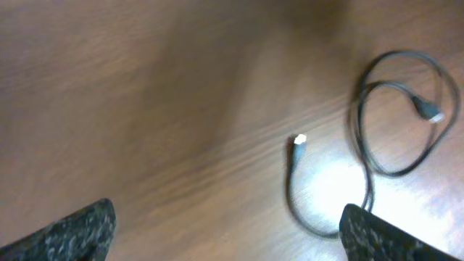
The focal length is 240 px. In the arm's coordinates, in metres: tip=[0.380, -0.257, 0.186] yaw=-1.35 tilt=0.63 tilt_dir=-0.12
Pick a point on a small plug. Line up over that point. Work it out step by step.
Small plug: at (429, 112)
Spot straight below the gripper: (192, 180)
Offset right in the picture: about 0.377 m
Offset up in the picture: about 0.107 m
Picture right, in the arm's axes = (cos(yaw), sin(yaw)) = (cos(-1.35), sin(-1.35)) = (0.219, -0.976)
Picture up, in the arm's axes = (-sin(yaw), cos(yaw)) = (0.976, 0.219)
Move = offset right * picture right + offset up * picture up = 0.377 * (0.219, -0.976) + 0.107 * (0.976, 0.219) = (0.187, -0.345) m
New position = tip + move = (0.380, -0.257) + (0.187, -0.345) = (0.567, -0.602) m
Length of the move = sqrt(0.187^2 + (-0.345)^2) = 0.392 m
Lined up before moving (within 0.02 m)? 0.392 >= 0.02, so no
